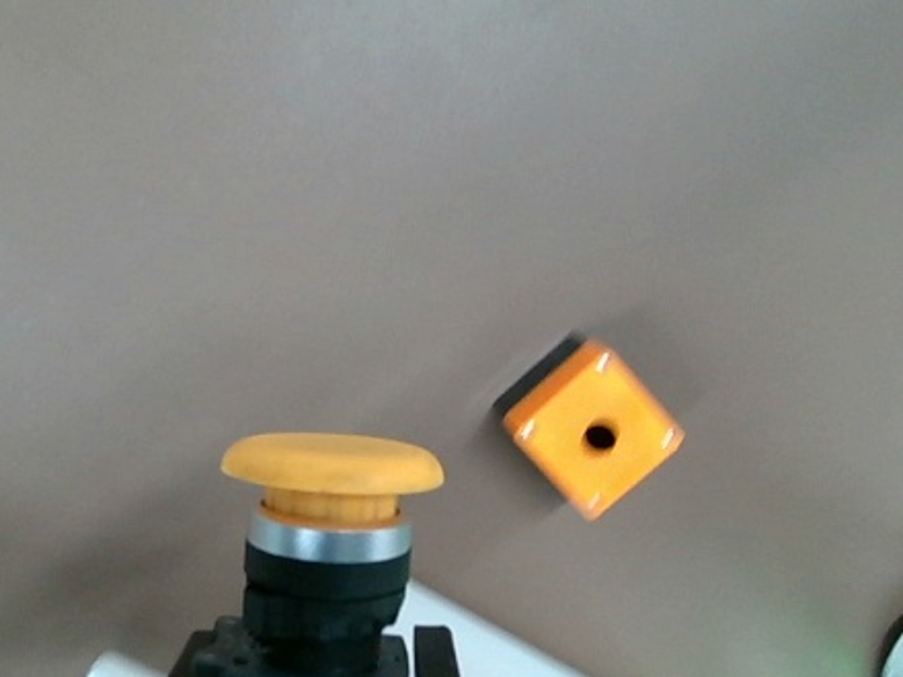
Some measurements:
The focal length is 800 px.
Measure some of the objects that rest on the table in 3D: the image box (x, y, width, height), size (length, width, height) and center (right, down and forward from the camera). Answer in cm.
- orange block: [495, 339, 188, 182]; [8.8, 7.9, 6.1]; [8.2, 5.0, 52.0] cm

